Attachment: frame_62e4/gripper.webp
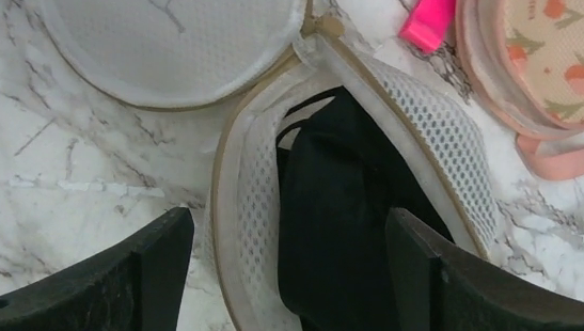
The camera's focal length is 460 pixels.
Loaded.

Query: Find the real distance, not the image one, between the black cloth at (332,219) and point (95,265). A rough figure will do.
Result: 12 centimetres
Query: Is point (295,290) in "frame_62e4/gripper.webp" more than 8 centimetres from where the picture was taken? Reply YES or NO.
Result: YES
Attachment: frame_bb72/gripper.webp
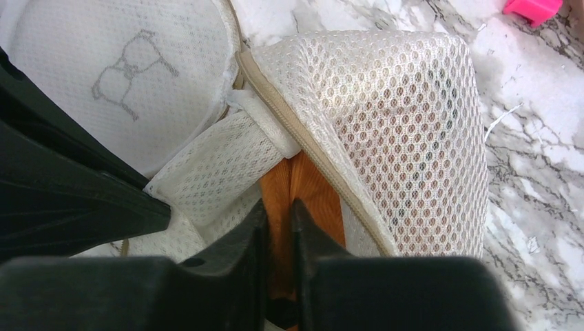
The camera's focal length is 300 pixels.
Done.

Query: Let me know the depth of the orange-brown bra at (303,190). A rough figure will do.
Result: 14 centimetres
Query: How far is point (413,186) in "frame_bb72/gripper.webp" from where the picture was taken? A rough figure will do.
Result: 13 centimetres
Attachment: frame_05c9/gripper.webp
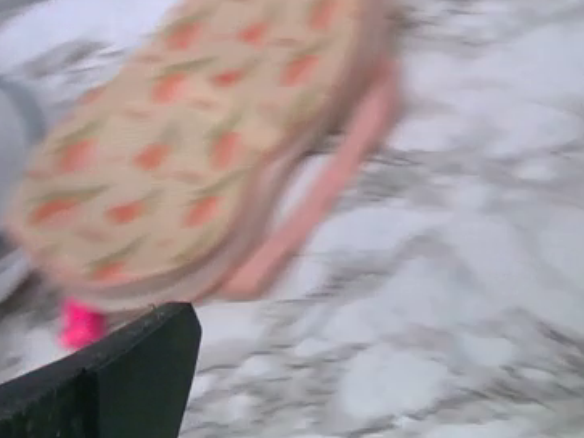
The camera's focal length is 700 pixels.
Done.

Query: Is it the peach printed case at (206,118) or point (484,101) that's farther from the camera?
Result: The peach printed case at (206,118)
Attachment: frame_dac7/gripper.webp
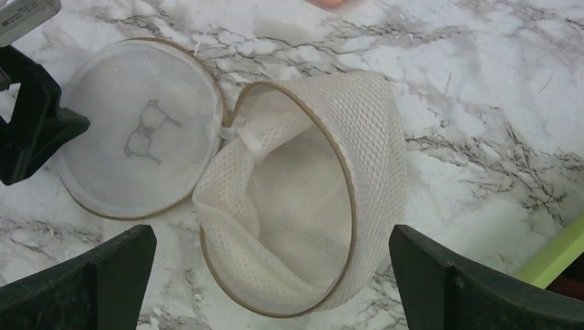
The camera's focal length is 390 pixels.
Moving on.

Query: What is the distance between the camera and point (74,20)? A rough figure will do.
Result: 37 centimetres
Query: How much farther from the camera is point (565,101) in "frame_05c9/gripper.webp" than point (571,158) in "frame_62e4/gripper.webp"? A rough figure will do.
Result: 8 centimetres
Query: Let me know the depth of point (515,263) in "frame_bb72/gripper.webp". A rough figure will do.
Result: 20 centimetres
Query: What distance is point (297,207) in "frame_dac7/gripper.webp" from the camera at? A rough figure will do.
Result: 34 centimetres
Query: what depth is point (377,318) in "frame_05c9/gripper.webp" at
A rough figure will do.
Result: 42 centimetres
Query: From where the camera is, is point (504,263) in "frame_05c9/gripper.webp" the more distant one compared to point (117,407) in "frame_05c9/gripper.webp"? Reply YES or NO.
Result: YES
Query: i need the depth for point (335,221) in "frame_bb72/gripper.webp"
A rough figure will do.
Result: 14 centimetres
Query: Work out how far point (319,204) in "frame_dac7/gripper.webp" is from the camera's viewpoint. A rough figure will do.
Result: 34 centimetres
